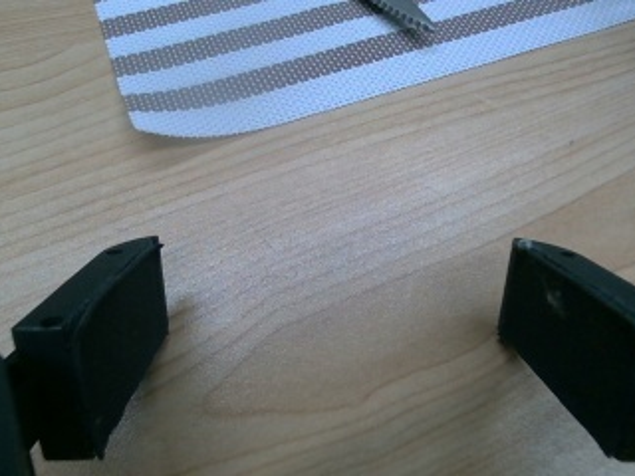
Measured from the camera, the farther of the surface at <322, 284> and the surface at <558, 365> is the surface at <322, 284>.
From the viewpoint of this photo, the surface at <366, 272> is 11cm away.
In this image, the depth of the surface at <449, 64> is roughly 15cm.
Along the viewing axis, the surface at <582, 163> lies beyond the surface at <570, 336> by 6cm.
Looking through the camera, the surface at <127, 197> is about 12cm away.
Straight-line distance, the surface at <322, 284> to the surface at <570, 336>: 5cm.
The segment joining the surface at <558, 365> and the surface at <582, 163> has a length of 8cm.
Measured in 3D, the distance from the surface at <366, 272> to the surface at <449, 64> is 9cm.
